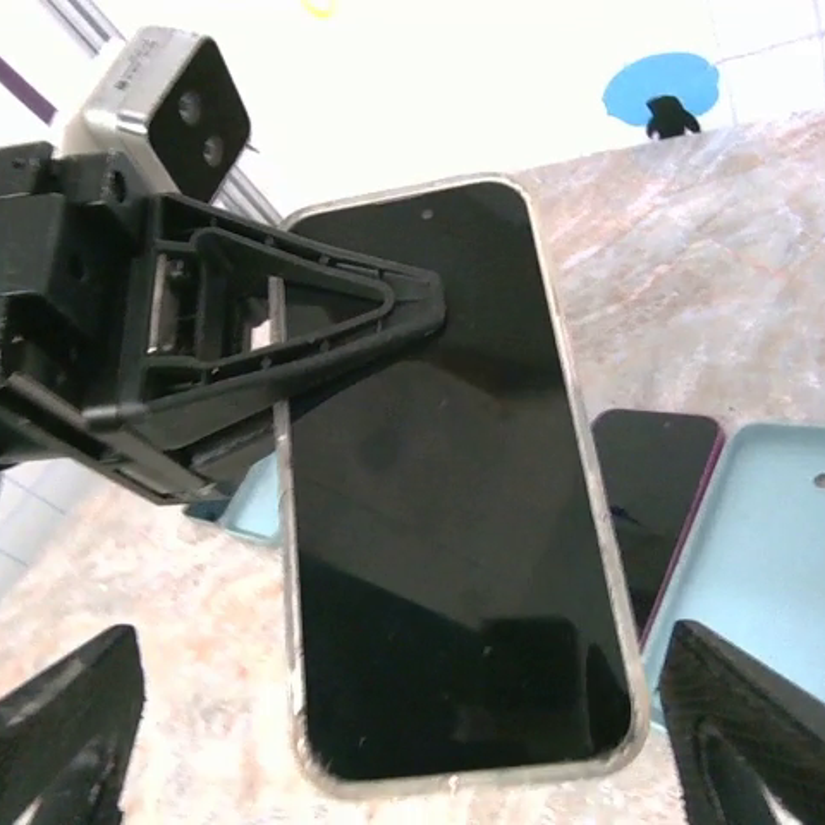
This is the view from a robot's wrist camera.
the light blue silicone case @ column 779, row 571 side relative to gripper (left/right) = right
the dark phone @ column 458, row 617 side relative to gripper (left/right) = right
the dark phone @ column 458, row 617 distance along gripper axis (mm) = 42
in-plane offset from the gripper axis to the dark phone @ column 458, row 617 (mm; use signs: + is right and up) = (12, -31)
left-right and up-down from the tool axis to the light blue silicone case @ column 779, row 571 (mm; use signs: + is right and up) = (159, -109)
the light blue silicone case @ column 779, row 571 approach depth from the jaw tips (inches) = 6.1
